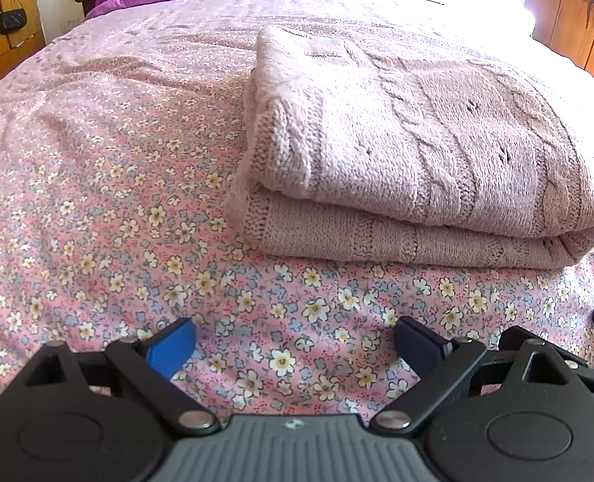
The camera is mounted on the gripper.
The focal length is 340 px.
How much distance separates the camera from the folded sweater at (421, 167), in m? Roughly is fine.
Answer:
Approximately 0.13 m.
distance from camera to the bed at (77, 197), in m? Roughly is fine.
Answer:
Approximately 0.19 m.
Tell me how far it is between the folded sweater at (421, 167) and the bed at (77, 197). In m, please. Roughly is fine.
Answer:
Approximately 0.20 m.
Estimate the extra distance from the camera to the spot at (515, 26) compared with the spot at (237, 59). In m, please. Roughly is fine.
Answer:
Approximately 0.66 m.
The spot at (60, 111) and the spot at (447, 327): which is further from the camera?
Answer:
The spot at (60, 111).
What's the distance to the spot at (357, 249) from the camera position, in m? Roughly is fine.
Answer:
Approximately 0.15 m.
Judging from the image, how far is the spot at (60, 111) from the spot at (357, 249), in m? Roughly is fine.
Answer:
Approximately 0.33 m.
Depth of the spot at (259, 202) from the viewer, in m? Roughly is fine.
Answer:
Approximately 0.14 m.
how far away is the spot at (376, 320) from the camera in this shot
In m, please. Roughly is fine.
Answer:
Approximately 0.15 m.
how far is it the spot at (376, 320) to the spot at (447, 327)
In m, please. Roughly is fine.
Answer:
Approximately 0.04 m.
